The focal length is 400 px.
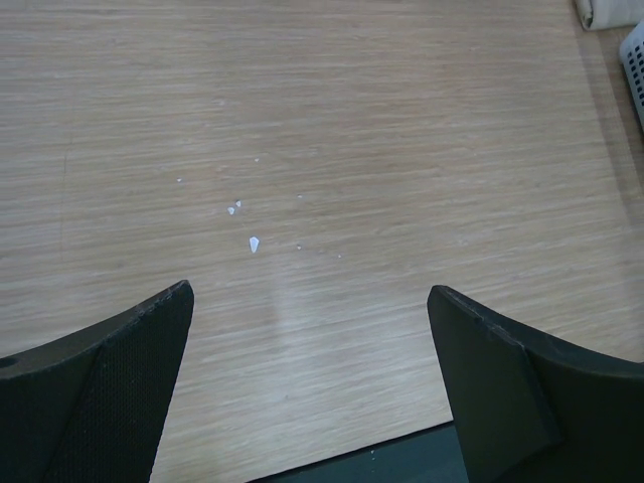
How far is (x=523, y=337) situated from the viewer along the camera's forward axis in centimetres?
9.2

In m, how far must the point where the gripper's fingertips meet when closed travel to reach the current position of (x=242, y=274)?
0.26

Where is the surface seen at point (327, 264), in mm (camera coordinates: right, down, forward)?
(5, 22, 420)

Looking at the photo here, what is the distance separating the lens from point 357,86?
46.3cm

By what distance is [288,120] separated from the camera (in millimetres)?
436

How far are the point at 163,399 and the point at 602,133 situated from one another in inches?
25.24

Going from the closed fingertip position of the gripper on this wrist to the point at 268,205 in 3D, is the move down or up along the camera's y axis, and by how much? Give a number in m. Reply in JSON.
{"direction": "up", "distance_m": 0.058}

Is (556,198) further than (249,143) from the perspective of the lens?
Yes

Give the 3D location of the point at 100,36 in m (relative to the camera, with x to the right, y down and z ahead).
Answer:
(-0.229, -0.213, 0.402)

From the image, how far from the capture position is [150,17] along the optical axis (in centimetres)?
41.8

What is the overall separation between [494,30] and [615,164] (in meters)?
0.25

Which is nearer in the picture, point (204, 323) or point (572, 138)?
point (204, 323)

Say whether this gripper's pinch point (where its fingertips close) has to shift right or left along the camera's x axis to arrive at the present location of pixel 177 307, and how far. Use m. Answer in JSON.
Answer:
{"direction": "left", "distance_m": 0.045}

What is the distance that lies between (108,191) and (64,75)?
0.412 ft

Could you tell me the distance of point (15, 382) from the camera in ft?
0.20

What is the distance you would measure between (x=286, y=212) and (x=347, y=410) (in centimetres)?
21.3

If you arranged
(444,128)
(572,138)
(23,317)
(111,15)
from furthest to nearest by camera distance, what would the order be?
1. (572,138)
2. (444,128)
3. (111,15)
4. (23,317)

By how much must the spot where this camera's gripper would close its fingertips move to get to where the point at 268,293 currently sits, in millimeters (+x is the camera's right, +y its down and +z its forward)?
(-52, 32, 251)

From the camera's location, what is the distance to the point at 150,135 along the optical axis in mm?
397

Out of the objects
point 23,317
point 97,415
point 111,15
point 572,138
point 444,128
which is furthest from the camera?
point 572,138

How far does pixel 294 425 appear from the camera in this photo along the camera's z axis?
0.39 m

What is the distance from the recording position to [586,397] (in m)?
0.07

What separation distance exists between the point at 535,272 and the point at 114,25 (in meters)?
0.55

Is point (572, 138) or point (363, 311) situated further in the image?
point (572, 138)

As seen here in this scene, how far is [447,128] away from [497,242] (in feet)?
0.50

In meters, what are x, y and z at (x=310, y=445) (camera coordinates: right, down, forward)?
(-0.012, 0.199, 0.387)

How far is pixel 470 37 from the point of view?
515 millimetres
